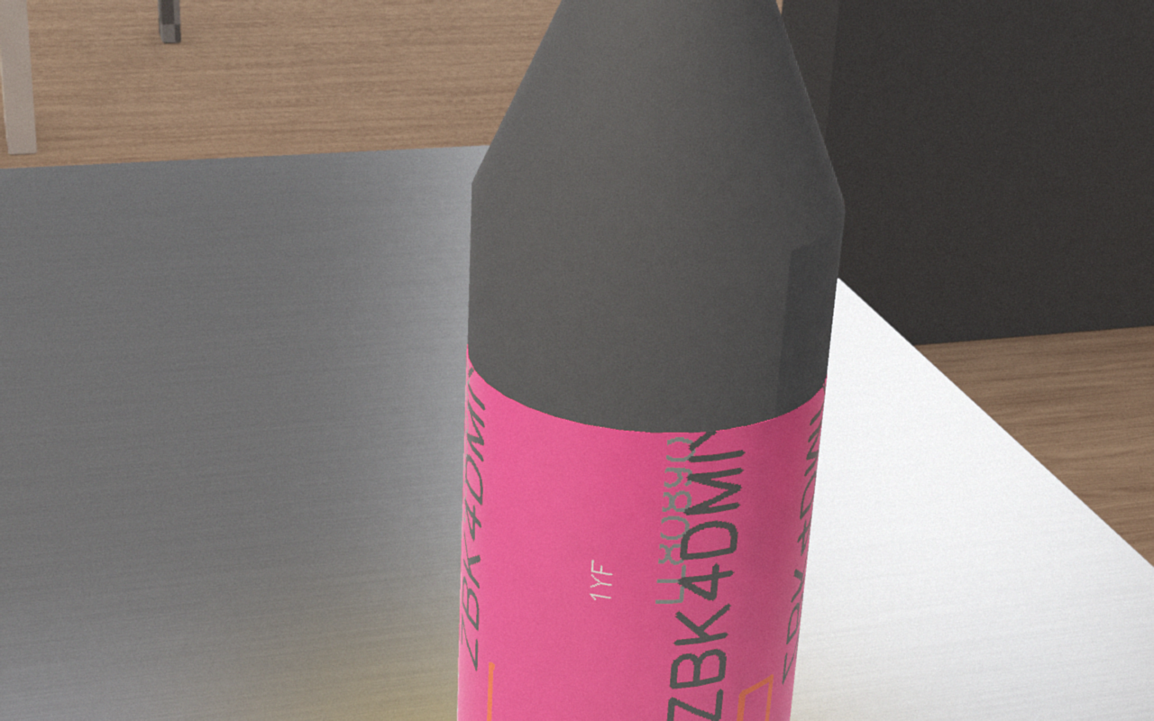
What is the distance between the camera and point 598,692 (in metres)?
0.406

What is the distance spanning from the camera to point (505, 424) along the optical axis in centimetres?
39.5

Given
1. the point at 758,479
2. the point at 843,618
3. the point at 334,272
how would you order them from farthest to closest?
the point at 334,272 → the point at 843,618 → the point at 758,479

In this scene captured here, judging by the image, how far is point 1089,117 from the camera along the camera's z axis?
2.573m

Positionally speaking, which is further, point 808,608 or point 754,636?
point 808,608

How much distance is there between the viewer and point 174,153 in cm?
322.7

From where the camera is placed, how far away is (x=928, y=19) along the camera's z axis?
2446 millimetres

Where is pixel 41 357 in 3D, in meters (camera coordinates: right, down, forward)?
(-0.206, -0.001, 0.756)

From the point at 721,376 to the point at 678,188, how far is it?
0.038 m

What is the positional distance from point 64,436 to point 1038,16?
6.572ft

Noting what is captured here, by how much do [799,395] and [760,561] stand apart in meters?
0.036

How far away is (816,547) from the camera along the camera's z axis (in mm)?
649

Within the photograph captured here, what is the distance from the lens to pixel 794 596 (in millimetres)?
420

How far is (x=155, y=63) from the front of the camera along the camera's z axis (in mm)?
3699

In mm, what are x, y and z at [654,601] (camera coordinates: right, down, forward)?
(16, 49, 397)

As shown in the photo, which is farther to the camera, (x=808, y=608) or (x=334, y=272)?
(x=334, y=272)

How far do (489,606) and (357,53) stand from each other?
349.6 cm

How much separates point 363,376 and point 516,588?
357 mm

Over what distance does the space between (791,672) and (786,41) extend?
0.459 ft

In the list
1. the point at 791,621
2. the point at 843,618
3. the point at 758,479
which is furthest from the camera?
the point at 843,618

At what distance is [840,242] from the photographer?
39.6cm

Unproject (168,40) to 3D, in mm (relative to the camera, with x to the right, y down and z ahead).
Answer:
(-793, -622, 3820)

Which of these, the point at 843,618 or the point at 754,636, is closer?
the point at 754,636
